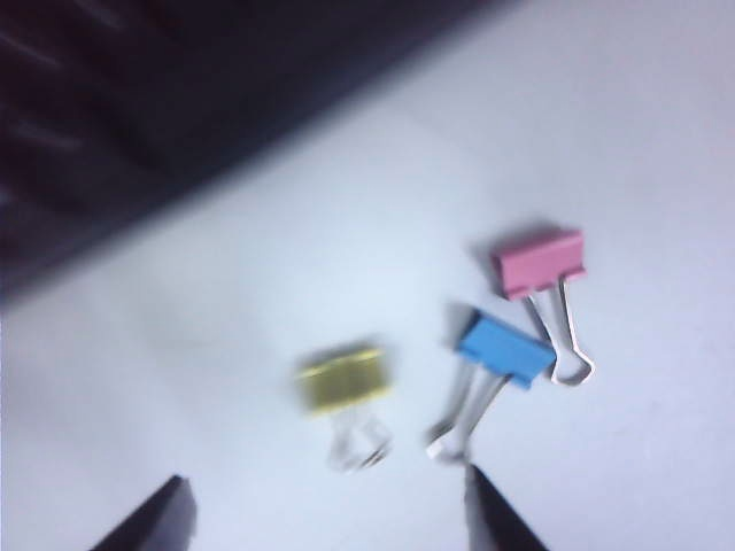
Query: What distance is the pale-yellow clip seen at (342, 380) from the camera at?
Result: 160mm
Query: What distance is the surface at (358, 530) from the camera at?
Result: 168mm
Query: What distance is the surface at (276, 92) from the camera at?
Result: 136mm
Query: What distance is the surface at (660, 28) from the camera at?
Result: 160mm
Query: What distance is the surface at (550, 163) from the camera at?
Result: 162mm
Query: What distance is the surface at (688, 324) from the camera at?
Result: 168mm
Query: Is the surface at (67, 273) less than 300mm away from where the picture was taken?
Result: yes
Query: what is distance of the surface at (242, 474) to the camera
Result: 165mm
